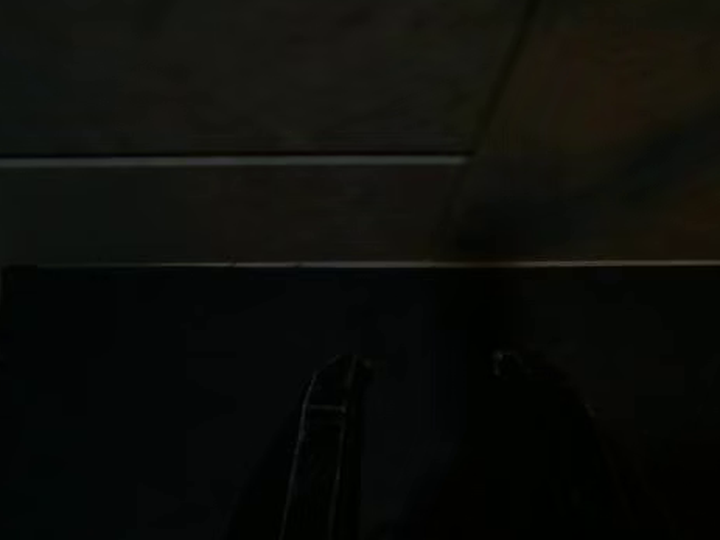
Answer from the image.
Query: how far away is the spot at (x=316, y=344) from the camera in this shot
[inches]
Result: 26.0 in
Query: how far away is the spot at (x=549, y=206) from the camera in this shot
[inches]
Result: 18.6 in
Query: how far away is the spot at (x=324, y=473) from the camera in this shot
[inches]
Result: 3.0 in
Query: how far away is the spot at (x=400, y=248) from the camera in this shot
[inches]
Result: 23.0 in
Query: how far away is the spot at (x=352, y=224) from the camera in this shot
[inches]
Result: 20.4 in
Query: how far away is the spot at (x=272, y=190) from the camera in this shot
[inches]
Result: 17.3 in
